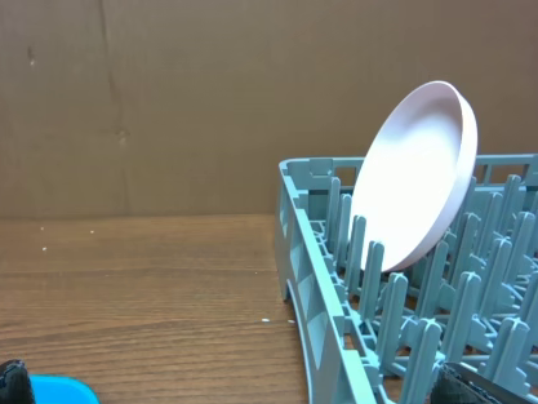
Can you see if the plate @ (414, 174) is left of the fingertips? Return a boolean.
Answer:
false
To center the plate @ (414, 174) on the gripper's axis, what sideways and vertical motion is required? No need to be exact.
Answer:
right 18 cm / down 5 cm
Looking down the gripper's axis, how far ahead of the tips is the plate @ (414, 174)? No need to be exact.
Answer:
33 cm
